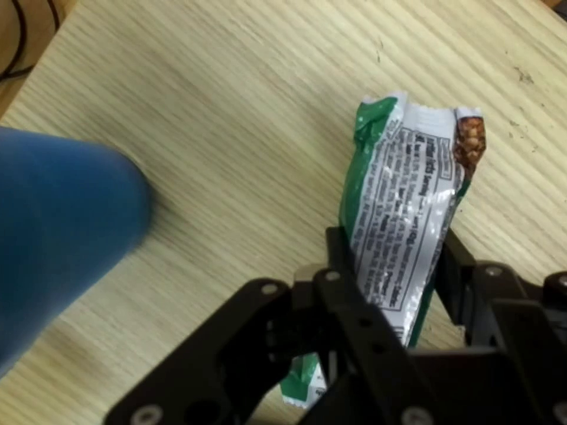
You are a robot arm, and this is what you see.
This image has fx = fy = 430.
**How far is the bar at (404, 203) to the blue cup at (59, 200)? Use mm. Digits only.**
105

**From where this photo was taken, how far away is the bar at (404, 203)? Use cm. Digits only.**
14.4

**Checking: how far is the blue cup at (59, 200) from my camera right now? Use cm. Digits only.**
12.3

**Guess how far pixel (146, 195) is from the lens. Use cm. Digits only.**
20.1

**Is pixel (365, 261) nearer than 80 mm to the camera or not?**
nope

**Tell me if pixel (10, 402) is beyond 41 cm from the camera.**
nope

